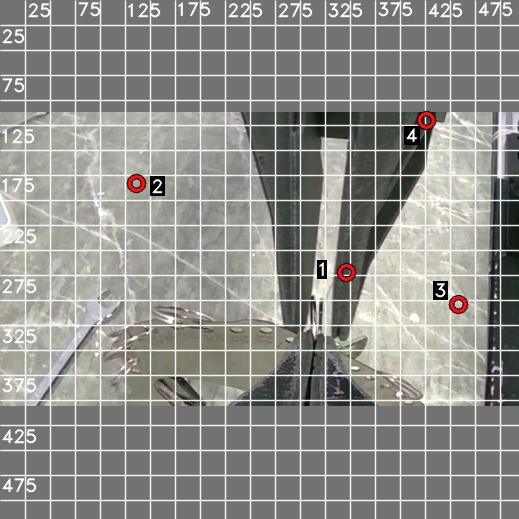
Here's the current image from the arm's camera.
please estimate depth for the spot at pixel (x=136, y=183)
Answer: about 59.0 cm
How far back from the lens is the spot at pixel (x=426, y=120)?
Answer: about 15.1 cm
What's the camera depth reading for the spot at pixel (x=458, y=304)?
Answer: about 45.3 cm
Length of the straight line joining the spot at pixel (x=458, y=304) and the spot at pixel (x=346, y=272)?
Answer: about 36.3 cm
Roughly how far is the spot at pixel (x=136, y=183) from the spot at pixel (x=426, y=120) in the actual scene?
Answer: about 48.3 cm
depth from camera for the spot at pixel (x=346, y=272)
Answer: about 13.8 cm
